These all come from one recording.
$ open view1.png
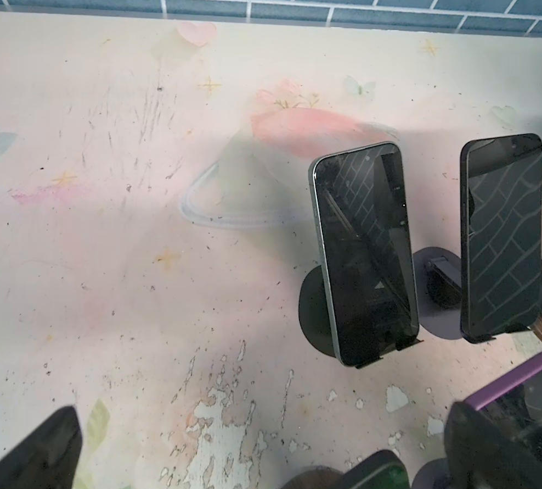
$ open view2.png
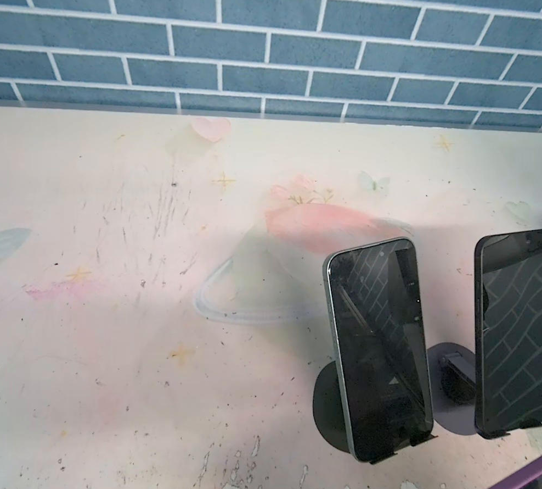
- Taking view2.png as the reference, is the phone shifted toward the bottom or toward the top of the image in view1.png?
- toward the top
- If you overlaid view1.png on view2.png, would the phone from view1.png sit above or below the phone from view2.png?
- above
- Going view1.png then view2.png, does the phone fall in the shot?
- yes
